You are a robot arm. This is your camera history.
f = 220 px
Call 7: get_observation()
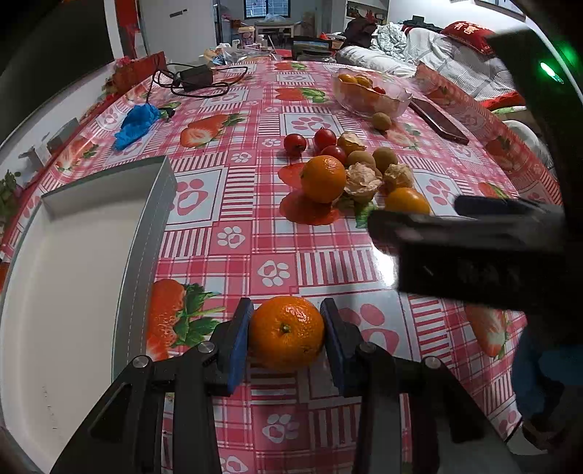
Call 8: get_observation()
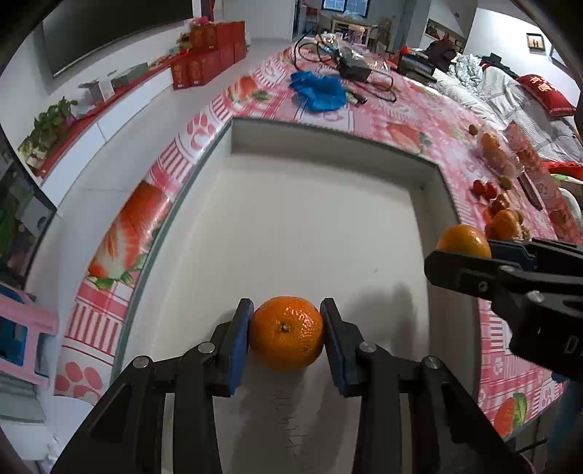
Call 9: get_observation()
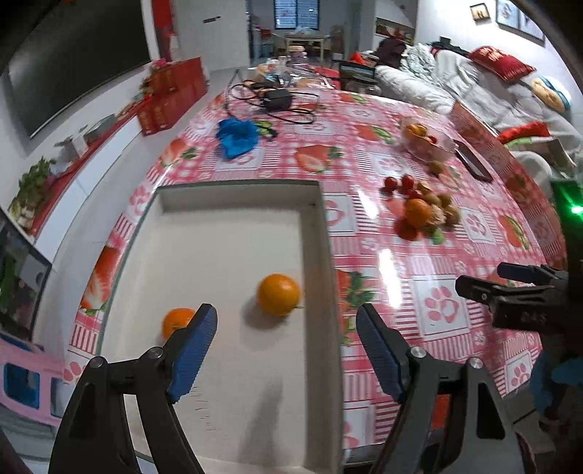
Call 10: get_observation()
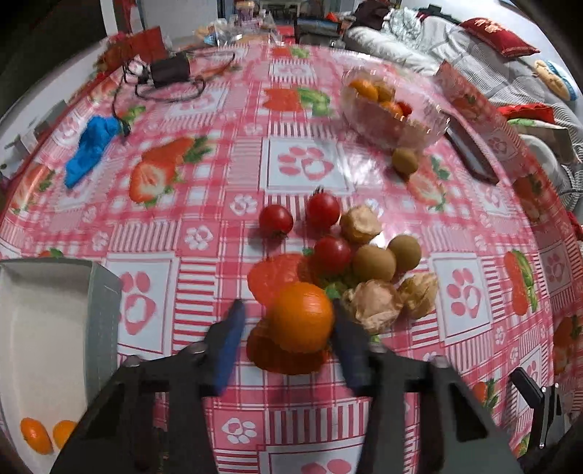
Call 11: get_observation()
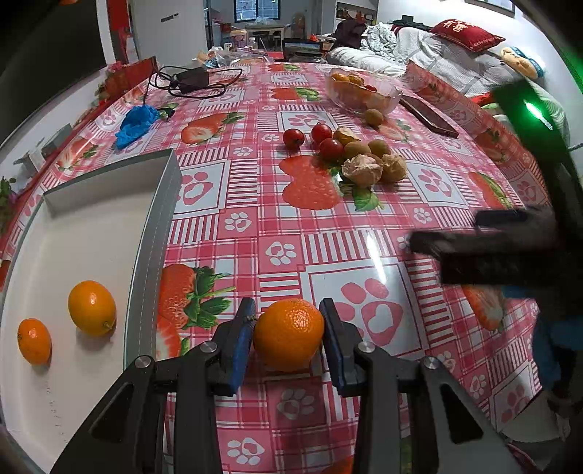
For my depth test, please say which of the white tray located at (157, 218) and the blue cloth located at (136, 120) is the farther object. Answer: the blue cloth
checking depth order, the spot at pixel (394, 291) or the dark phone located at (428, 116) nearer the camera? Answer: the spot at pixel (394, 291)
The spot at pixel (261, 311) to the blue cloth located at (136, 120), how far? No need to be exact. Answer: about 0.36 m
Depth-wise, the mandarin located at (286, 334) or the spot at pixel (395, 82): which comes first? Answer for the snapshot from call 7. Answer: the mandarin located at (286, 334)
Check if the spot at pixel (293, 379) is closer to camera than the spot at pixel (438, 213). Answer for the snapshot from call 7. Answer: yes
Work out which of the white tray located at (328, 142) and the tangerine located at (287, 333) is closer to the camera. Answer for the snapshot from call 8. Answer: the tangerine
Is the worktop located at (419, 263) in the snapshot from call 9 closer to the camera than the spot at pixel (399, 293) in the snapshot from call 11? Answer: no
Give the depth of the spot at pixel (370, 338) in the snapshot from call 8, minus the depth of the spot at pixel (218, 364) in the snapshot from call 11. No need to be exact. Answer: 0.05 m
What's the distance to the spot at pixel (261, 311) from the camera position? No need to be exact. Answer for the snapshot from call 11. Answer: about 0.13 m
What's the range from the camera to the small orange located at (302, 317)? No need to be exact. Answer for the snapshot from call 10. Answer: about 0.10 m
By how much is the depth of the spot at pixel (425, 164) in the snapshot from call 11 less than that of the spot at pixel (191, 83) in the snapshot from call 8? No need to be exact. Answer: 1.27 m
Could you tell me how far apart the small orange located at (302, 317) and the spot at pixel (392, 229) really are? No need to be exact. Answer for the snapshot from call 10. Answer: about 0.11 m
